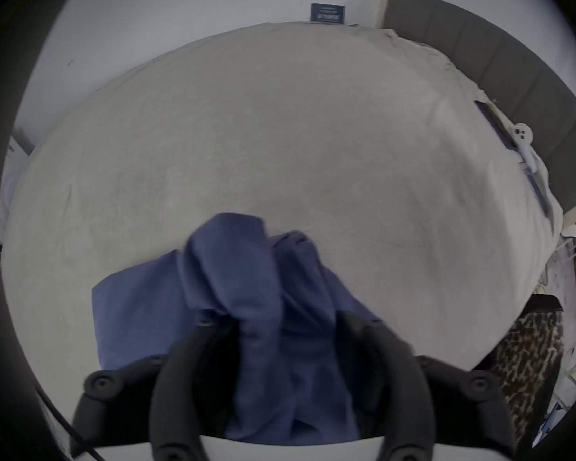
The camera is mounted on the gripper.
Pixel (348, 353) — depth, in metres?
Roughly 0.086 metres.
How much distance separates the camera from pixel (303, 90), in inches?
Roughly 9.2 inches from the viewpoint.
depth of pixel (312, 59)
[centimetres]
It's roughly 28.4 centimetres from the lens.
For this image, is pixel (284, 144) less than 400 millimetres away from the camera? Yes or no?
yes
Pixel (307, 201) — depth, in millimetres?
Depth: 168 millimetres.
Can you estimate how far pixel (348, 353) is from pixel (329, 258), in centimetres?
They're about 7.8 centimetres apart.
